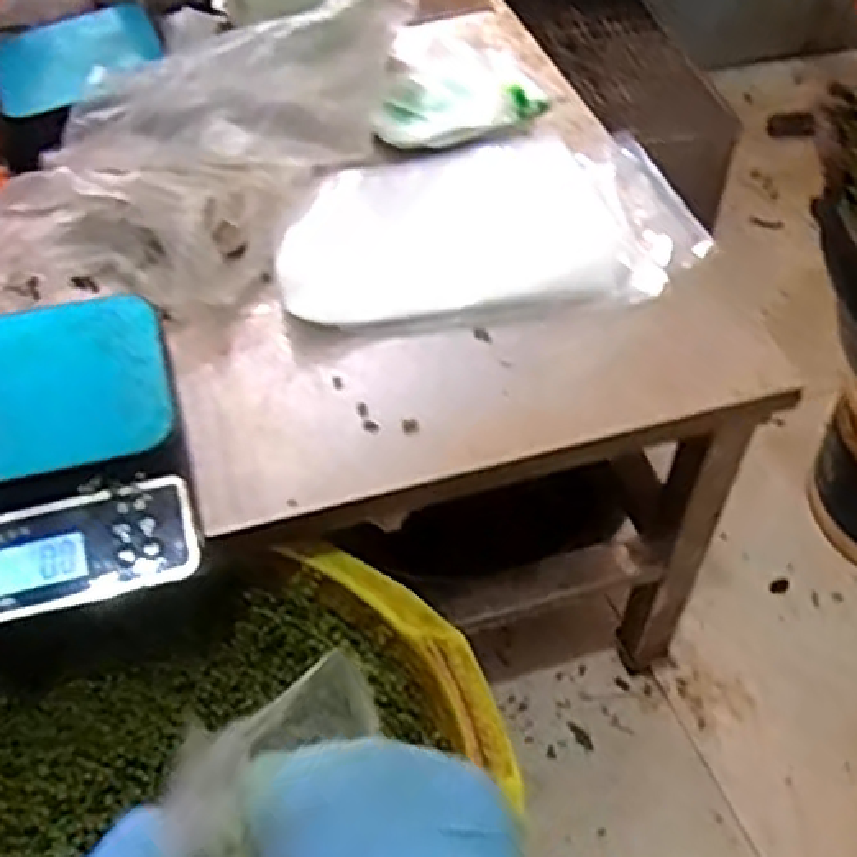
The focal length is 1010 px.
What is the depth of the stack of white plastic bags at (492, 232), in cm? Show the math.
Edge pixels: (274, 281), (707, 231)
Actual size ≈ 35.5 cm
Apparent size = √((707 - 274)² + (281 - 231)²) = 436 px
Depth = focal length × actual size / apparent size = 1010 × 35.5 / 436 = 82.2 cm
